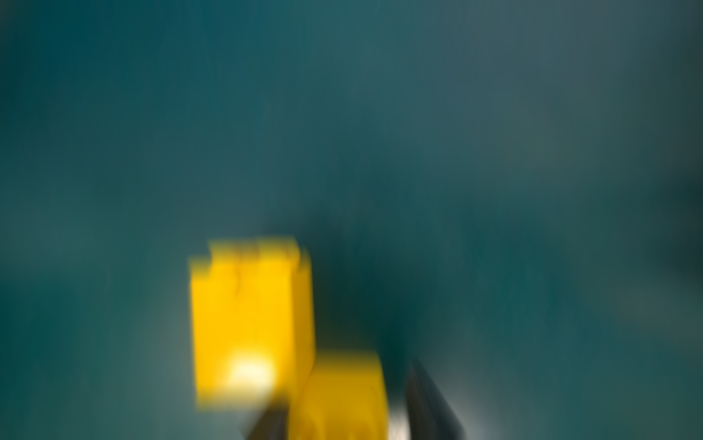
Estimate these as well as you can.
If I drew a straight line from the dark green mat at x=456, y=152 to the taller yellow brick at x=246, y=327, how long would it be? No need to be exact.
100 mm
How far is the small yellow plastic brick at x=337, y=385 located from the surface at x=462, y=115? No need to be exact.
Around 109 mm.
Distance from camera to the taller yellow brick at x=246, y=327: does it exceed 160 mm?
No.
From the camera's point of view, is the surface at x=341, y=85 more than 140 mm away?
No.
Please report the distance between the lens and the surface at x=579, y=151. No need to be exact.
About 100 mm from the camera.
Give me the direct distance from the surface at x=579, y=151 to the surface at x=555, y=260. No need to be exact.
Approximately 42 mm.
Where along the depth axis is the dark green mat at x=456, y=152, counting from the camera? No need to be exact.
Roughly 102 mm from the viewpoint.
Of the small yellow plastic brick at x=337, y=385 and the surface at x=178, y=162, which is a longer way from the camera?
The surface at x=178, y=162.
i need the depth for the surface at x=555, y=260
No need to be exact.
Around 100 mm.
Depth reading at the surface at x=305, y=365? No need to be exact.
87 mm, roughly.
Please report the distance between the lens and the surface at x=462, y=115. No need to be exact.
The depth is 102 mm.
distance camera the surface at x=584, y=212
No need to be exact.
99 mm or so.
